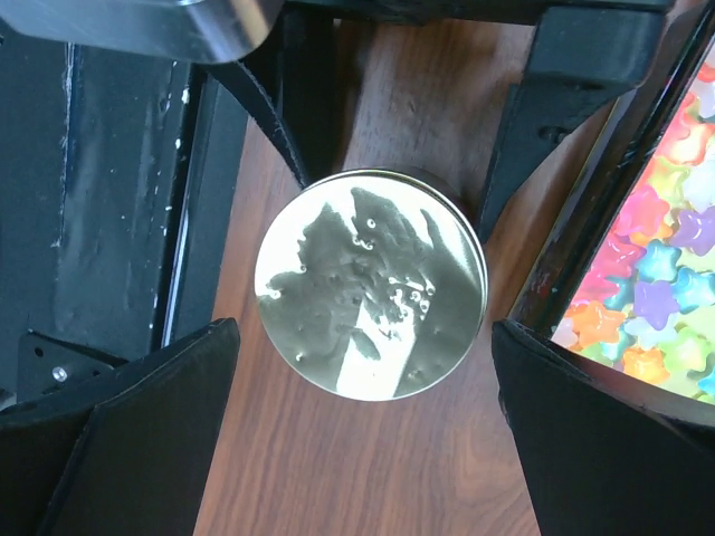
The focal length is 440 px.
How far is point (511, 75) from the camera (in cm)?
18.8
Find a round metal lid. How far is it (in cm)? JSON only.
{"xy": [371, 267], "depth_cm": 15.0}
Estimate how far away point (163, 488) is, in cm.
9.7
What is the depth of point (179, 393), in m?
0.104
